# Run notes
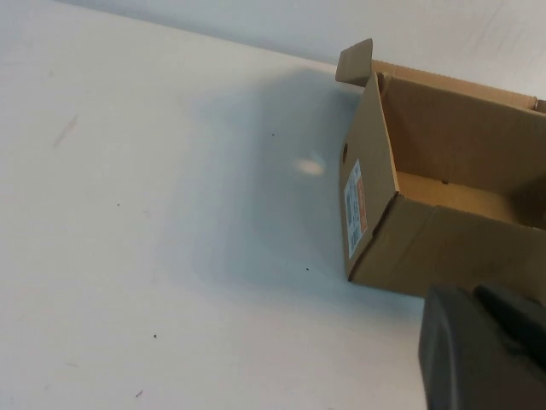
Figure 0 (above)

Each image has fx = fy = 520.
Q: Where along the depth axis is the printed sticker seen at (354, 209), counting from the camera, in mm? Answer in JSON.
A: {"value_mm": 543}
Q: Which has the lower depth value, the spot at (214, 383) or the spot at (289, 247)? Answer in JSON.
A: {"value": "spot at (214, 383)"}
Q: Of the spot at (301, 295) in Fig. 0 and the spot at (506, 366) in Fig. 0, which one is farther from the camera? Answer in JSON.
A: {"value": "spot at (301, 295) in Fig. 0"}
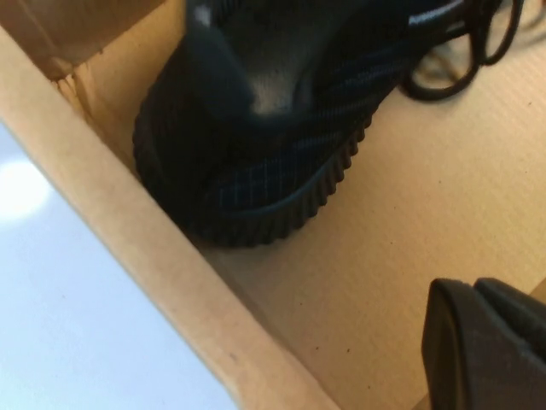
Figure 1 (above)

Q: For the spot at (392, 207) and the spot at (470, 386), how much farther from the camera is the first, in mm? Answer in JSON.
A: {"value_mm": 153}
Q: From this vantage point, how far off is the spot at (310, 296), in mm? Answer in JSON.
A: {"value_mm": 219}
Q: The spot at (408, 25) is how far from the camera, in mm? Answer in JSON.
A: {"value_mm": 163}
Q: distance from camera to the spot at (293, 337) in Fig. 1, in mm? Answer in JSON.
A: {"value_mm": 215}
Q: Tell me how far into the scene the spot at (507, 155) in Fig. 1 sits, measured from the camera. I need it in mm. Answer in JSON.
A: {"value_mm": 231}
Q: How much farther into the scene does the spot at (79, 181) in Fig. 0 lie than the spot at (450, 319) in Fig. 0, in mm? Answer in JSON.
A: {"value_mm": 448}
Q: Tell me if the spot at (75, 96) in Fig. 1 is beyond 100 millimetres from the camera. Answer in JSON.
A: {"value": true}
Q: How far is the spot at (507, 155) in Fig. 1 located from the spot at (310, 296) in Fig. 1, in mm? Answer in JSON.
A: {"value_mm": 108}
